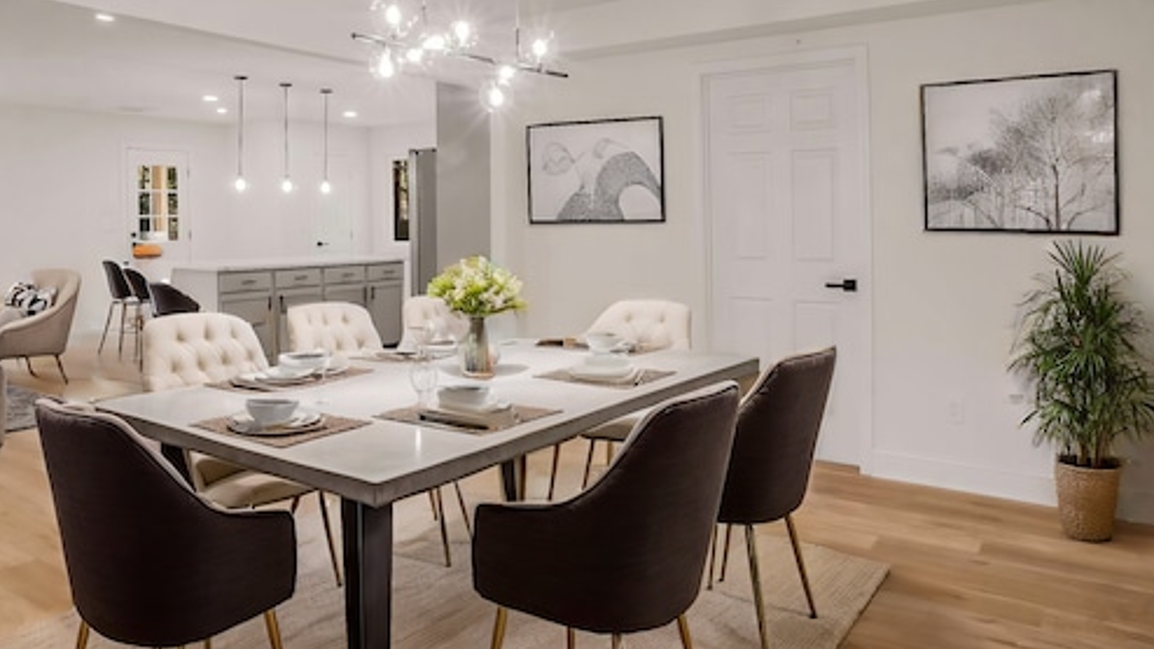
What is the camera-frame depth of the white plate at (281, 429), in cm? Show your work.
Edges: (227, 428), (325, 421)
Actual size parallel to the image plane ≈ 24.6 cm
Size in pixels = √((325 - 227)² + (428 - 421)²) = 98 px
Focal length ≈ 880 px
Depth = focal length · actual size / size in pixels = 880 · 24.6 / 98 = 220.9 cm
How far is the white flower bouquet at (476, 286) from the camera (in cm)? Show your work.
Edges: (429, 296), (517, 277)
Actual size parallel to the image plane ≈ 29.3 cm
Size in pixels = √((517 - 429)² + (296 - 277)²) = 90 px
Depth = focal length · actual size / size in pixels = 880 · 29.3 / 90 = 286.5 cm
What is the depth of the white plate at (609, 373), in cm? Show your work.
Edges: (569, 370), (640, 371)
Actual size parallel to the image plane ≈ 23.2 cm
Size in pixels = √((640 - 569)² + (371 - 370)²) = 71 px
Depth = focal length · actual size / size in pixels = 880 · 23.2 / 71 = 287.5 cm
